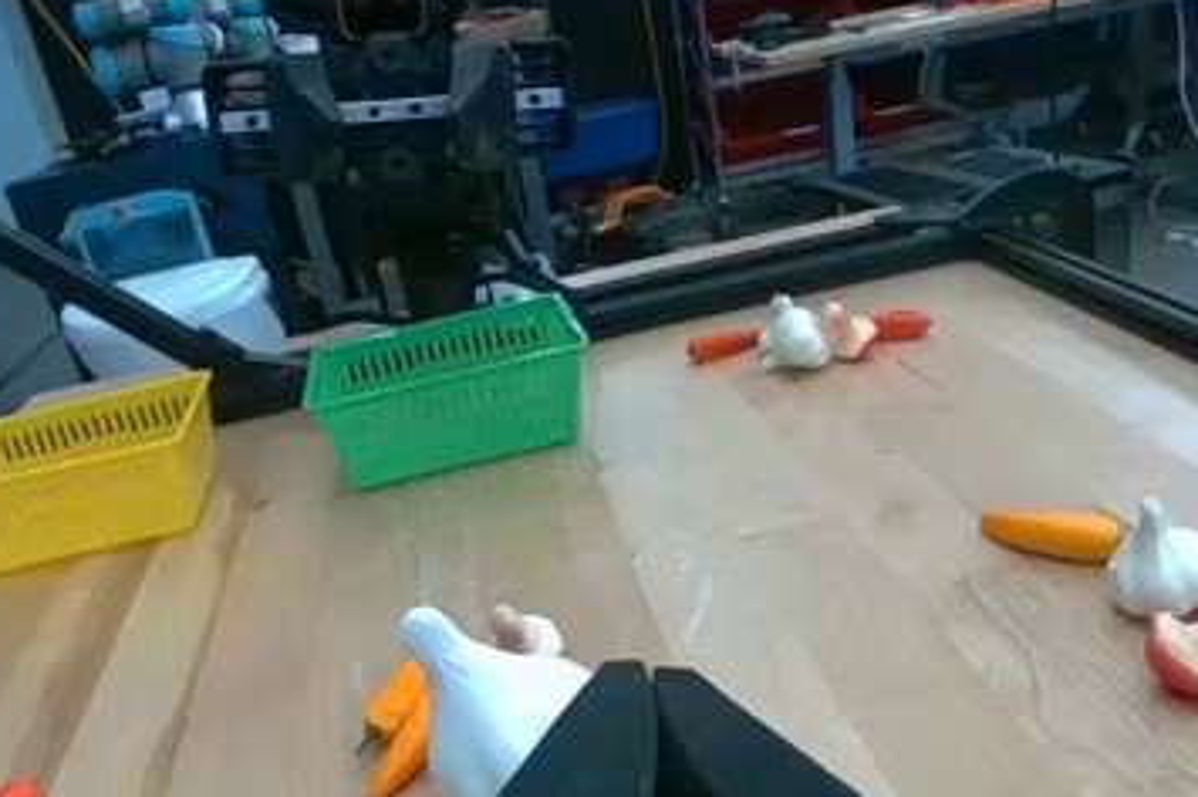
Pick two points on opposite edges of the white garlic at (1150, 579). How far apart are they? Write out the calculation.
Real span ≈ 3.2 cm
Edges: (1127, 609), (1191, 531)
Span in the image = sqrt((1191 - 1127)^2 + (609 - 531)^2) = 101 px
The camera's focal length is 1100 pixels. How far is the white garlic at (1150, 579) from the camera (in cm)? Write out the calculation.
Distance from the camera = focal length * real span / span in the image = 1100 * 3.2 / 101 = 34.9 cm
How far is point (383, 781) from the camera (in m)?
0.362
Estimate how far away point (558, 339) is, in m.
0.634
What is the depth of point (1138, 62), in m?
3.378
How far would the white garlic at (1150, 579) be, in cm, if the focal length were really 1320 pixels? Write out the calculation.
Distance from the camera = focal length * real span / span in the image = 1320 * 3.2 / 101 = 41.8 cm
